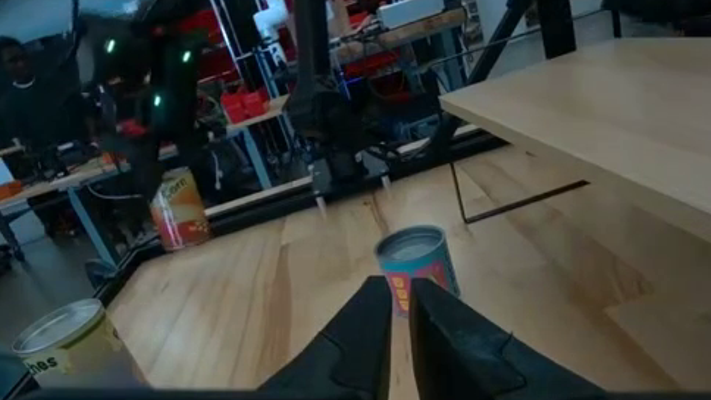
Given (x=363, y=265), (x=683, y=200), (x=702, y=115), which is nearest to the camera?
(x=683, y=200)

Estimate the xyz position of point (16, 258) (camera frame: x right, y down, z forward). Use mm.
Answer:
(-2851, 491, 4009)

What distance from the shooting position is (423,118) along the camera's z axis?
3.040m

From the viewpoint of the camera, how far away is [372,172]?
0.783 meters

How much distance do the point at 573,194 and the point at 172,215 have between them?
502mm

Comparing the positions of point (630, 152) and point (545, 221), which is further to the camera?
point (545, 221)

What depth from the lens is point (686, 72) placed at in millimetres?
337

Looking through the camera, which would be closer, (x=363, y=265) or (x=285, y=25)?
(x=363, y=265)

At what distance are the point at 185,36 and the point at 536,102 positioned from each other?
406 mm

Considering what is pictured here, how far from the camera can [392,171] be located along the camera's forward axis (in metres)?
0.790

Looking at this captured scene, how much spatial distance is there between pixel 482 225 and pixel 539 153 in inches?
10.16

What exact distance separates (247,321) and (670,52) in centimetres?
47.7

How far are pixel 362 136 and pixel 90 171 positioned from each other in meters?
2.605

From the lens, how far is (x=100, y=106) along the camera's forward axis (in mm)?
544

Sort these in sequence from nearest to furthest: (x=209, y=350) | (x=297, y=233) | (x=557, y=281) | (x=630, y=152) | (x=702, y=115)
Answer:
(x=630, y=152) → (x=702, y=115) → (x=557, y=281) → (x=209, y=350) → (x=297, y=233)

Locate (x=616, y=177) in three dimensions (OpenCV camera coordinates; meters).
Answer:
(0.120, -0.010, 0.216)

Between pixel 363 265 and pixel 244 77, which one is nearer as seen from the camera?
pixel 363 265

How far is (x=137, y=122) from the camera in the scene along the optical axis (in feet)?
1.842

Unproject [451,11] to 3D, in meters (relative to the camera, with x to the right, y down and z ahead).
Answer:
(0.538, -1.050, 2.681)

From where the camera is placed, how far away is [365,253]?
0.566 meters

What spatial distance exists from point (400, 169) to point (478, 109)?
0.382 metres

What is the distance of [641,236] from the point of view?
16.70 inches

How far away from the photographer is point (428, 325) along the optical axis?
8.7cm
